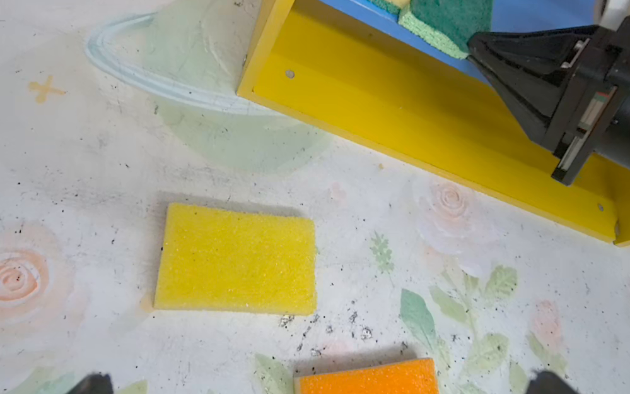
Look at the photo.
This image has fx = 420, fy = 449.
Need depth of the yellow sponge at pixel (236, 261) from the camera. The camera is separated from the yellow sponge at pixel (236, 261) by 0.317 meters.
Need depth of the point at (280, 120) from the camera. The camera is separated from the point at (280, 120) by 0.397 meters.
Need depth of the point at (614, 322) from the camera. The camera is separated from the point at (614, 322) by 0.488 meters.
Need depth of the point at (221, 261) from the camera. The camera is separated from the point at (221, 261) by 0.313 meters.
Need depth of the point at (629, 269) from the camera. The camera is separated from the point at (629, 269) by 0.535 meters.
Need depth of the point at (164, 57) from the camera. The camera is separated from the point at (164, 57) by 0.370 meters.
